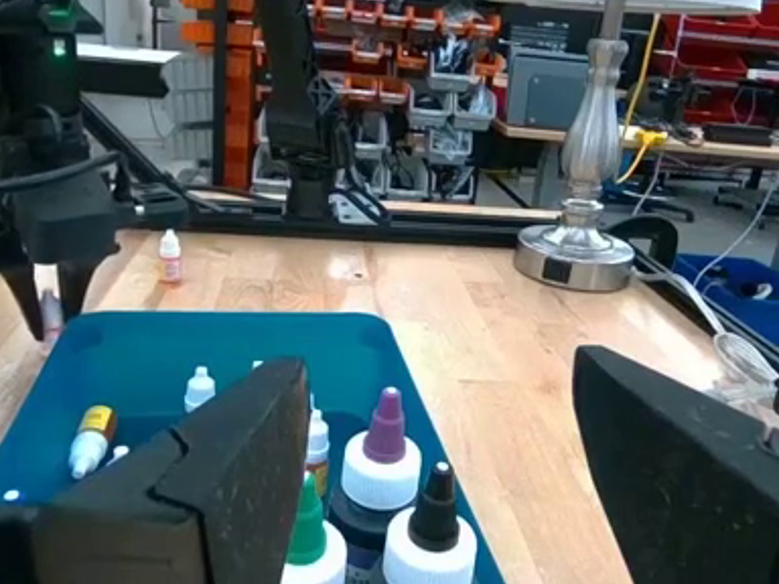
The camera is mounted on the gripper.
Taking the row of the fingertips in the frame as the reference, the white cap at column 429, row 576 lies below it.
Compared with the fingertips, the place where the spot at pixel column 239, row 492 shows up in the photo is lower.
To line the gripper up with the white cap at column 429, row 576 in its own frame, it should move 0.4 cm right and 9.6 cm down.
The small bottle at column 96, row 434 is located 30.4 cm from the end effector's fingertips.
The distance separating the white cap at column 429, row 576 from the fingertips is 10.8 cm.
